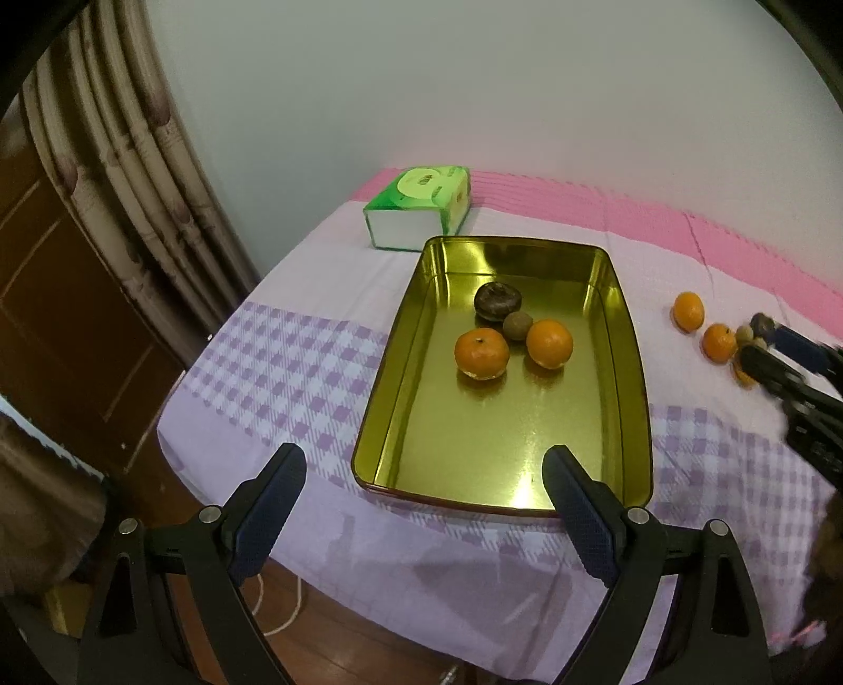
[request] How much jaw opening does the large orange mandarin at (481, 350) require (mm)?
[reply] 41mm
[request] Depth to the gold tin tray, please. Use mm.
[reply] 230mm
